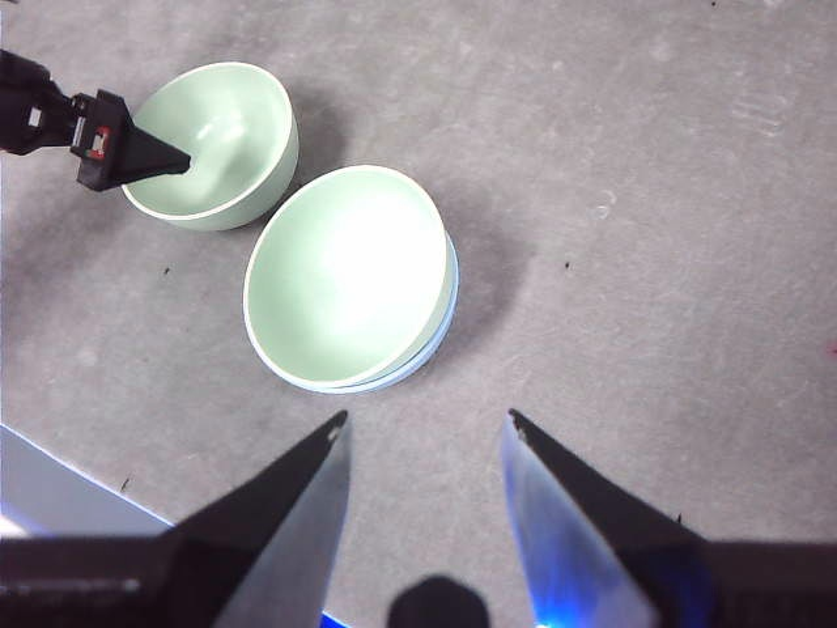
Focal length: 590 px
* **required end effector move to reach the loose green bowl at [216, 145]:** 6.7in to the left, 1.0in up and 15.0in forward
* **L/R offset from the fingertips to the nested green bowl at [347, 275]:** 2.2in to the left
* **forward gap from the fingertips along the gripper's axis to the nested green bowl at [347, 275]:** 10.9in
